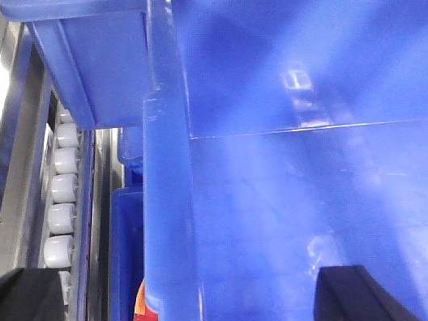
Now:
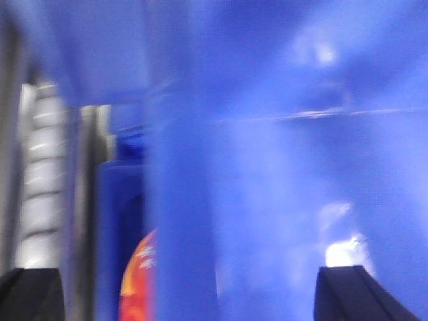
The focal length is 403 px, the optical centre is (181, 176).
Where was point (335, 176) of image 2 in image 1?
[315, 183]
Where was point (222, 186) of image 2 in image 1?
[215, 192]
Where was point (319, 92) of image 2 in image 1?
[297, 112]
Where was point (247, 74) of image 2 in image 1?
[233, 96]
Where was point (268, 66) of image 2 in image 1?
[250, 89]
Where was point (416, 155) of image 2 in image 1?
[386, 164]
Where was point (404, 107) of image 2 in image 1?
[374, 124]
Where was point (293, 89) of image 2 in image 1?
[274, 109]
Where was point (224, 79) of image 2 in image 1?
[215, 101]
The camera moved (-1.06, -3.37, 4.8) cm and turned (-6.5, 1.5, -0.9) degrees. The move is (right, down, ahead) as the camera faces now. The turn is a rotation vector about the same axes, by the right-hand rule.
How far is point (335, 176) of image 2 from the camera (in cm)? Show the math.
In image 1: (315, 183)
Lens distortion: small
Without the rotation = (315, 183) rotated by (6.5, -1.5, 0.9) degrees = (304, 139)
Parallax in y = 139 - 176 = -37 px
Pixels from centre = 139 - 176 = -37 px
Depth = (focal length × move down - pixels from centre × move ahead) / parallax = (403 × (-3.37) - (-37) × 4.8) / (-37) = (-1358.11 - (-177.6)) / (-37) = -1180.51 / (-37) = 31.9 cm
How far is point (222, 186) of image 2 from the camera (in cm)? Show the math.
In image 1: (215, 192)
Lens distortion: small
Without the rotation = (215, 192) rotated by (6.5, -1.5, 0.9) degrees = (205, 147)
Parallax in y = 147 - 186 = -39 px
Pixels from centre = 147 - 176 = -29 px
Depth = (focal length × move down - pixels from centre × move ahead) / parallax = (403 × (-3.37) - (-29) × 4.8) / (-39) = (-1358.11 - (-139.2)) / (-39) = -1218.91 / (-39) = 31.3 cm
